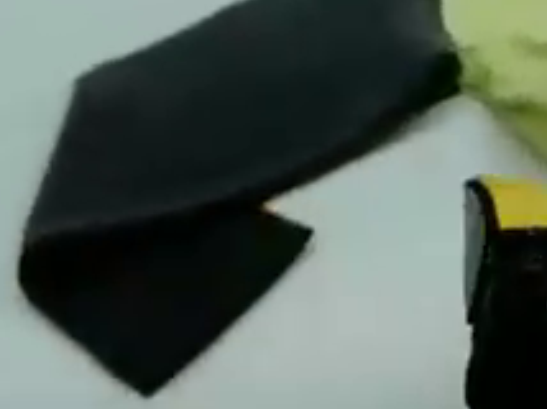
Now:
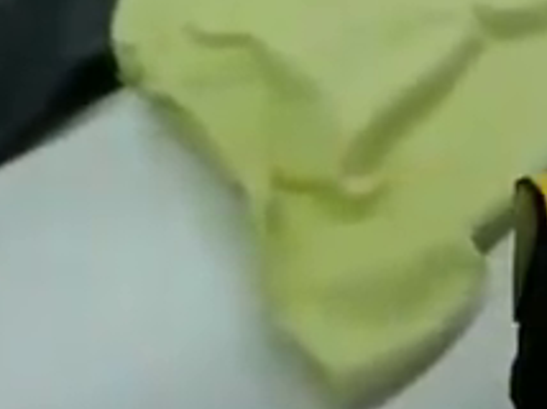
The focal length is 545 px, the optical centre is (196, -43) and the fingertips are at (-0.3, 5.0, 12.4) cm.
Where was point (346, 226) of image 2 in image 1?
out of view
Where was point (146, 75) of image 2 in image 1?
[493, 79]
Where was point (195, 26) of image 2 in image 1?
[524, 35]
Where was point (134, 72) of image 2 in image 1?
[477, 76]
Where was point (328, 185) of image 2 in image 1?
out of view
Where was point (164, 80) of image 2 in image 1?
[518, 85]
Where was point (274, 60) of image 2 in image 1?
out of view
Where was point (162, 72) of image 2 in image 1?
[513, 77]
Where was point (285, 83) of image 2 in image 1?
out of view
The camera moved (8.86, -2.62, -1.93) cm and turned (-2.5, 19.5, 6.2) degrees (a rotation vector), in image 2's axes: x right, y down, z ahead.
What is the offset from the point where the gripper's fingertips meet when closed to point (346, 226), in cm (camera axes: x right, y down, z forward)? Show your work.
Same point in image 1: out of view, so can't triangulate
Depth: about 20.9 cm
Right of the camera: about 6.5 cm
Down from the camera: about 11.6 cm
Offset = (right, down, depth) - fingertips = (6.5, 11.6, 20.9) - (-0.3, 5.0, 12.4) = (6.8, 6.6, 8.5) cm
Between the fingers? no
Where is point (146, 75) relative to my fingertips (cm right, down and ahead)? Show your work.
Same point in image 1: (493, 79)
Lens distortion: too large to triangulate
Depth: about 28.6 cm
Right of the camera = (x - centre x) * depth / focal length = (146 - 196) * 28.6 / 545 = -2.6 cm
Down from the camera = (y - centre y) * depth / focal length = (75 - (-43)) * 28.6 / 545 = 6.2 cm
Offset = (right, down, depth) - fingertips = (-2.6, 6.2, 28.6) - (-0.3, 5.0, 12.4) = (-2.3, 1.2, 16.2) cm
Between the fingers? no
